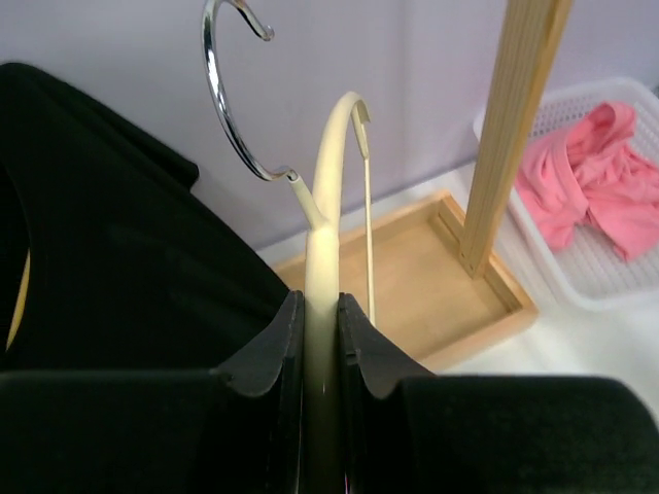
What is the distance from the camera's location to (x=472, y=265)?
576 mm

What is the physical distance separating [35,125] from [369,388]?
363 mm

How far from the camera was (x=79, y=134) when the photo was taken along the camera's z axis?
13.44 inches

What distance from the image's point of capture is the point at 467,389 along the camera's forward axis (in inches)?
1.32

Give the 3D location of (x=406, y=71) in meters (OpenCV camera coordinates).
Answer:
(0.096, -0.229, 0.509)

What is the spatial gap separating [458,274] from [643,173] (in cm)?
28.7

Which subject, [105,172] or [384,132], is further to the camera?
[384,132]

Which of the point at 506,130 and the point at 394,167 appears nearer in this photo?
the point at 506,130

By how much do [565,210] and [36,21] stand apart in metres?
0.65

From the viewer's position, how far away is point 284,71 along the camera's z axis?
0.45m

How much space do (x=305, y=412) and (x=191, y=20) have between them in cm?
38.8

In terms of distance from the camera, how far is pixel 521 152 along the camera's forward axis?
37.8cm

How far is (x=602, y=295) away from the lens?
557 mm

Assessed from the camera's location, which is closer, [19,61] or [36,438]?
[36,438]

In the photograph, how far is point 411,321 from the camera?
0.58 m

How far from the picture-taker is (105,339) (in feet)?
1.04

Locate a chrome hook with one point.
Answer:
[220,103]

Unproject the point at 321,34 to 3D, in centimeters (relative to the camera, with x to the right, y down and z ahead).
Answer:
(-1.0, -23.2, 42.8)
